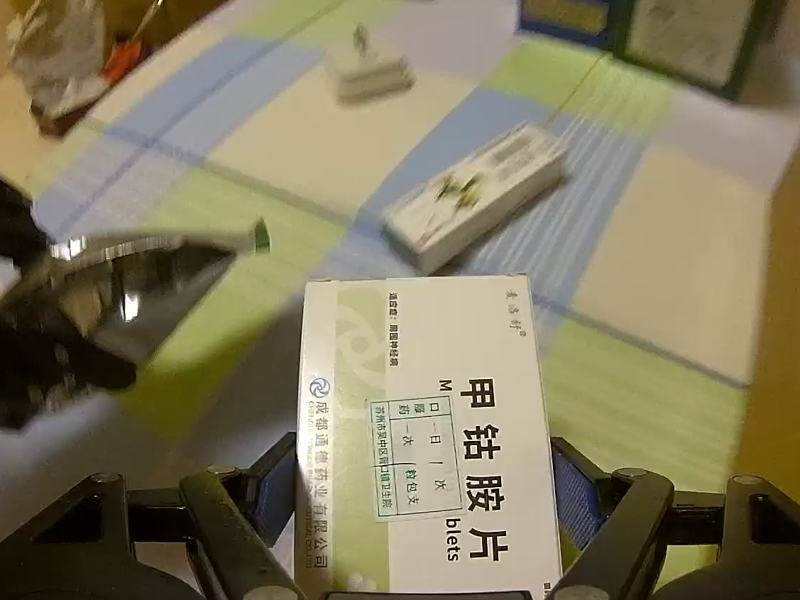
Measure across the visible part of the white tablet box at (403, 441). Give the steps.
Real size ≈ 6.2 cm
Edges: (297, 441), (548, 441)
Apparent size = 548 - 297 = 251 px
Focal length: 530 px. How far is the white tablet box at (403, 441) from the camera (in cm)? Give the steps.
Depth = focal length × real size / apparent size = 530 × 6.2 / 251 = 13.1 cm
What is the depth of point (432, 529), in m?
0.117
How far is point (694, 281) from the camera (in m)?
0.284
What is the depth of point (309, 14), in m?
0.473
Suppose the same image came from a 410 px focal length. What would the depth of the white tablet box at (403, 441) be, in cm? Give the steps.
Depth = focal length × real size / apparent size = 410 × 6.2 / 251 = 10.1 cm
